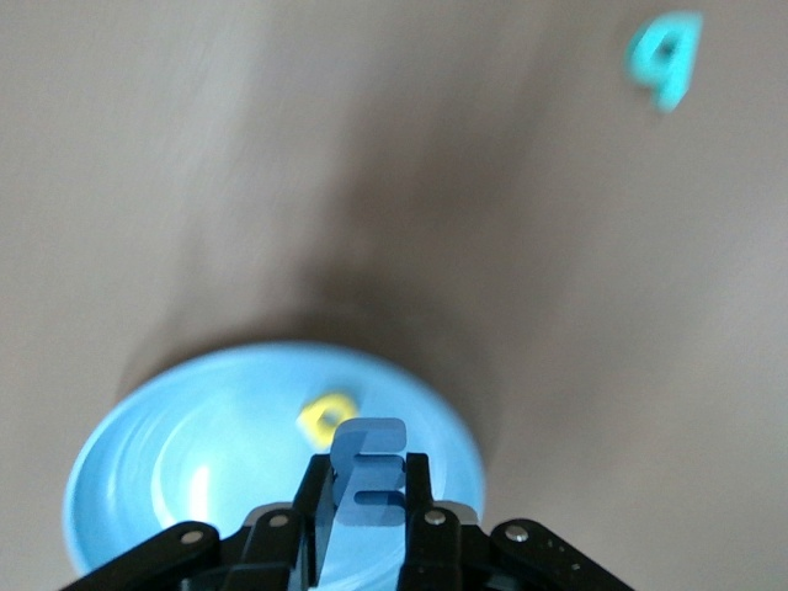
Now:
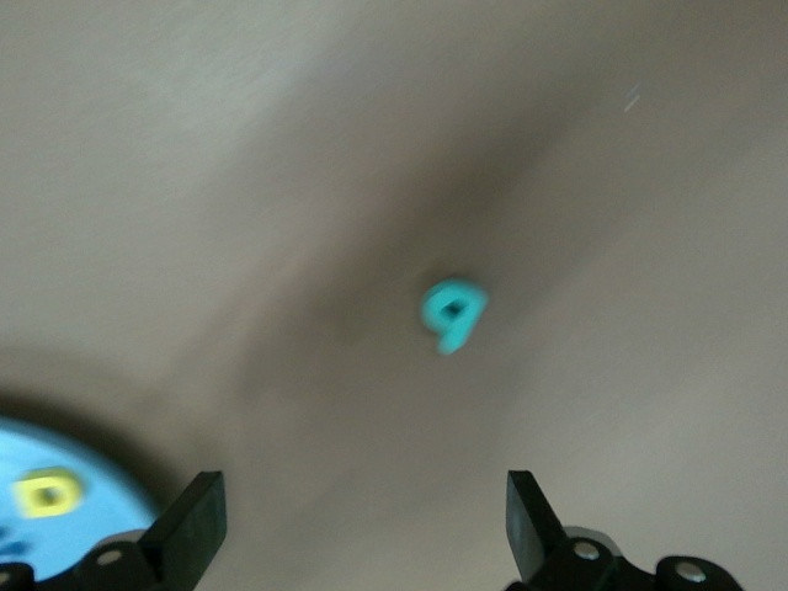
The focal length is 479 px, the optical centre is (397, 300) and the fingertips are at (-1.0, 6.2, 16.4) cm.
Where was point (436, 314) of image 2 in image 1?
[647, 63]
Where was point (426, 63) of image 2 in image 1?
out of view
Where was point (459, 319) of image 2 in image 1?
[676, 58]
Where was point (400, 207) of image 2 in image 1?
out of view
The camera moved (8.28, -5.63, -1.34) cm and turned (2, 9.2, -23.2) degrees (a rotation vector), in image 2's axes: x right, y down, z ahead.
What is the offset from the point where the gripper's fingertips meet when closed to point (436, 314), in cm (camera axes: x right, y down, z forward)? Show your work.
Same point in image 1: (647, 63)
Lens distortion: small
With the camera's turn undone = (647, 63) rotated by (-2, -9.2, 23.2) degrees = (617, 192)
Disparity in x = 617 − 436 = 181 px
Pixels from centre = 617 − 397 = 220 px
Depth = (focal length × move right − pixels from centre × move ahead) / disparity = (479 × 8.28 − 220 × (-1.34)) / 181 = (3966.12 − (-294.8)) / 181 = 4260.92 / 181 = 23.5 cm
Right of the camera = (x − centre x) × depth / focal length = (436 − 397) × 23.5 / 479 = 1.9 cm
Down from the camera = (y − centre y) × depth / focal length = (314 − 300) × 23.5 / 479 = 0.7 cm
Offset = (right, down, depth) − fingertips = (1.9, 0.7, 23.5) − (-1.0, 6.2, 16.4) = (2.9, -5.5, 7.1) cm
If I closed now, would that point be between the fingertips? no
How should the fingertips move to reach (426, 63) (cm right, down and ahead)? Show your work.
Same point in image 1: out of view, so can't triangulate
Estimated depth ≈ 19.2 cm
Right of the camera = (x − centre x) × depth / focal length = (426 − 397) × 19.2 / 479 = 1.2 cm
Down from the camera = (y − centre y) × depth / focal length = (63 − 300) × 19.2 / 479 = -9.5 cm
Offset = (right, down, depth) − fingertips = (1.2, -9.5, 19.2) − (-1.0, 6.2, 16.4) = (2.2, -15.7, 2.8) cm
If I closed now, would that point be between the fingertips? no
